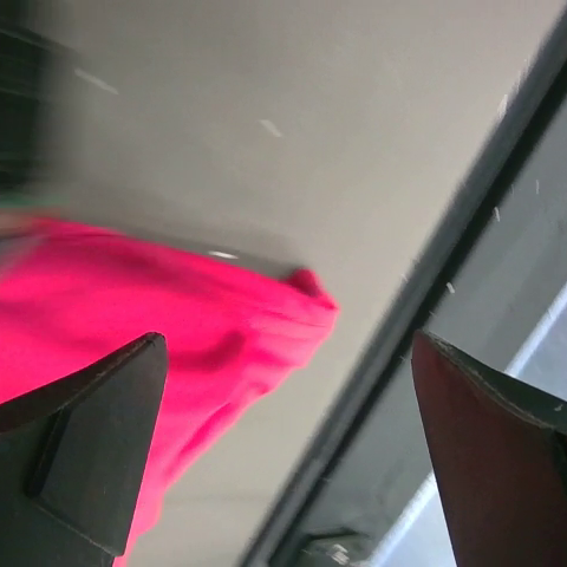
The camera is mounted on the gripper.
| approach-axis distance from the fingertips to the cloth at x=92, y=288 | 4.0 cm |
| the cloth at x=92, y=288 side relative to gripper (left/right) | left |
